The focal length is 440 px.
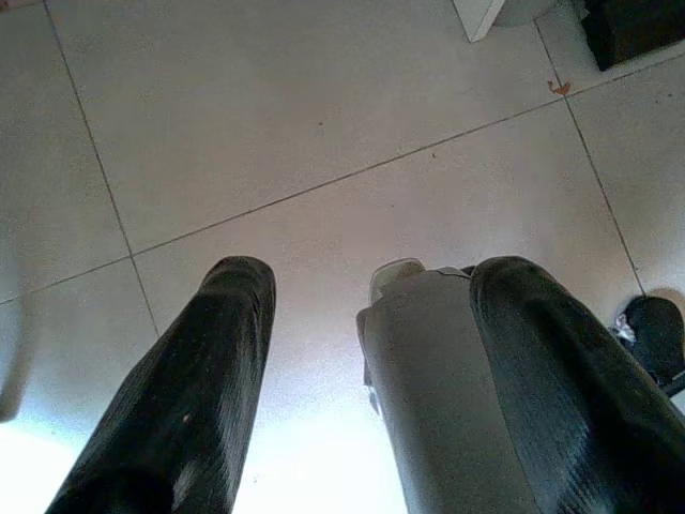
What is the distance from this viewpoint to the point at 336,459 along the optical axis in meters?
0.547

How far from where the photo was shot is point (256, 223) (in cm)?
55.9

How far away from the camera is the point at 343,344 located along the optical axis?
0.548 metres

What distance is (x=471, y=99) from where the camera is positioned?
0.550 m

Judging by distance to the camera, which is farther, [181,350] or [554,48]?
[554,48]

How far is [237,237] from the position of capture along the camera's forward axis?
1.839 ft

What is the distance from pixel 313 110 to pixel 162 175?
215 mm

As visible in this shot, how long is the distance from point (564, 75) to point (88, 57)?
621 mm

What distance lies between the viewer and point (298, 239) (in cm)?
55.5

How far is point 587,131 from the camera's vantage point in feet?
1.774

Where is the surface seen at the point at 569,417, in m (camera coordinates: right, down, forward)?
(0.032, 0.024, 0.063)

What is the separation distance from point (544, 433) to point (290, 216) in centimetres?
50.2

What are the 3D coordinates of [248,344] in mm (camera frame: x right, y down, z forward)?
(-17, 16, 76)

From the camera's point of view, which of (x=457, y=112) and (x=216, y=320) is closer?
(x=216, y=320)

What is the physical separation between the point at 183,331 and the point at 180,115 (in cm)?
57.0

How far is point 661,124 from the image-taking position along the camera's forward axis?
53.6 cm

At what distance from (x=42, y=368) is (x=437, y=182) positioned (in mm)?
569

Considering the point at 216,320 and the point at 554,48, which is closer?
the point at 216,320

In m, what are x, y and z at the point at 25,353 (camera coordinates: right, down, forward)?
(-0.424, 0.133, 0.572)

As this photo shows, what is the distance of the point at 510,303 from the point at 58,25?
72.3 cm

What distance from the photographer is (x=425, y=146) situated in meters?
0.552
